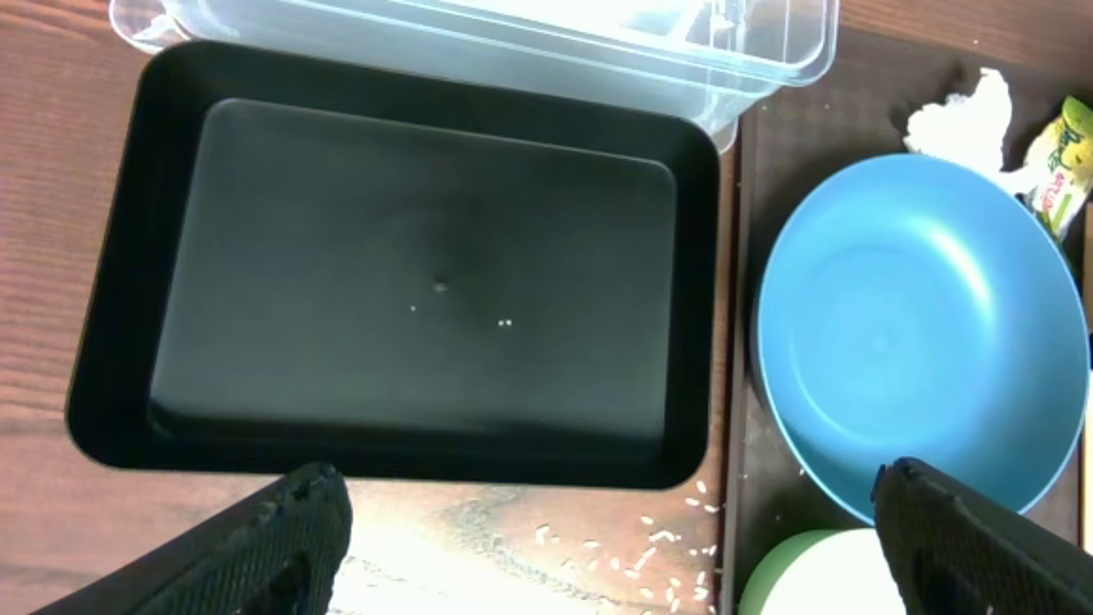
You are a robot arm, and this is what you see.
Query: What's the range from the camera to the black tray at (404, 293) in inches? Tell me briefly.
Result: It's 12.2 inches away.
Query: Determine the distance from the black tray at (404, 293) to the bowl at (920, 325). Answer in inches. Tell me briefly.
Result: Somewhere around 11.7 inches.
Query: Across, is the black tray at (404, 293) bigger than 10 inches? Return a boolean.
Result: False
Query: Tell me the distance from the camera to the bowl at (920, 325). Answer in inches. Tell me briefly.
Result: The depth is 14.5 inches.
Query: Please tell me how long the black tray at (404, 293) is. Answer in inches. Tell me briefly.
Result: Estimated 10.7 inches.
